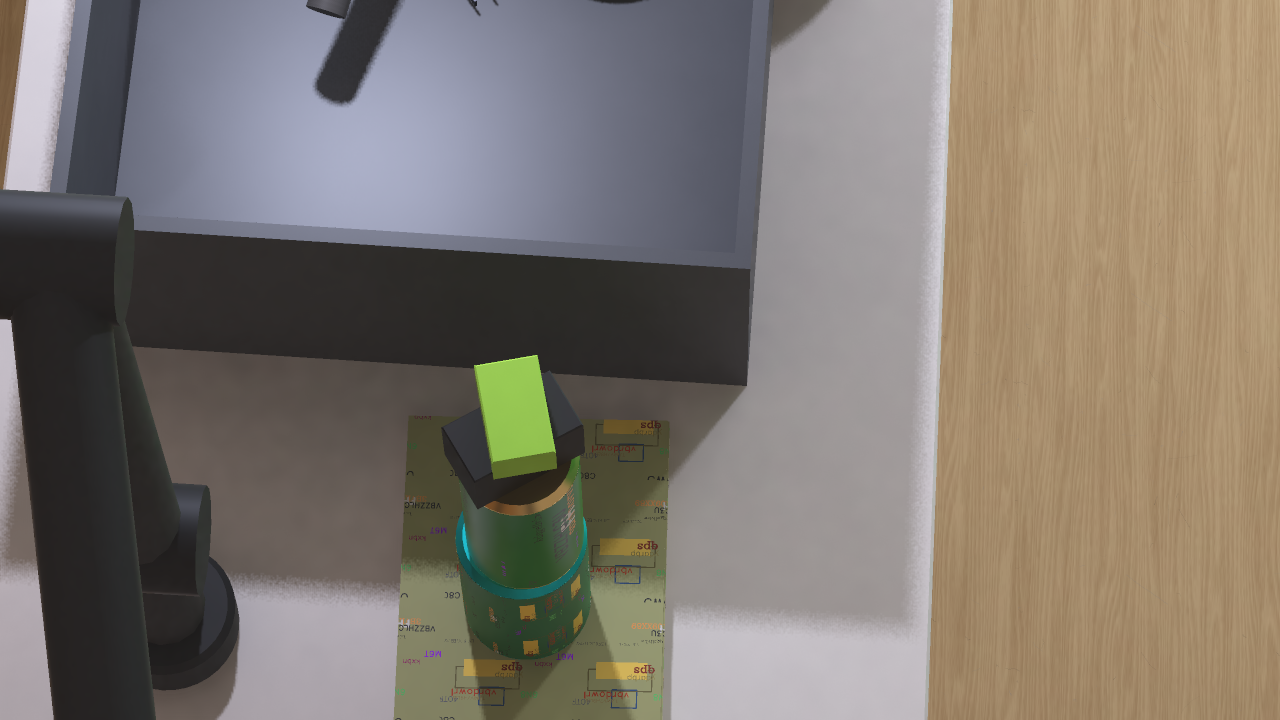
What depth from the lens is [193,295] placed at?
2.723m

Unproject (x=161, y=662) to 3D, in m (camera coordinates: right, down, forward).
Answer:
(-0.275, 0.174, 2.685)

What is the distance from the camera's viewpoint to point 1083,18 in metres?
3.784

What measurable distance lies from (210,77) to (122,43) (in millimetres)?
67

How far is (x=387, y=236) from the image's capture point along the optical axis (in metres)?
2.640

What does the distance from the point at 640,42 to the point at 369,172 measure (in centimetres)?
18.7

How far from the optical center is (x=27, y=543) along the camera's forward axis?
2752 millimetres

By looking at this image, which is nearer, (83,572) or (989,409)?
(83,572)

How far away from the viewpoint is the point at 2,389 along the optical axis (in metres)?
2.791

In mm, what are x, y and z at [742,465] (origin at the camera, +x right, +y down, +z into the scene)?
(61, 62, 2767)

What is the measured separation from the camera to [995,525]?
3.612 m

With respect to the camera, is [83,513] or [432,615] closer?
[83,513]

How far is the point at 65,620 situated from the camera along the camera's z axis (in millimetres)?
2194

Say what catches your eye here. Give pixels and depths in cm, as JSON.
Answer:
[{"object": "block", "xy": [515, 417], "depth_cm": 244.6}]

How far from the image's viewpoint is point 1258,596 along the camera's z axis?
11.768ft

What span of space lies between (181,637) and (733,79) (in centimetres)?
49.4

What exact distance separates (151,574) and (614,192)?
426mm

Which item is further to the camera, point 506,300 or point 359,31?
point 359,31
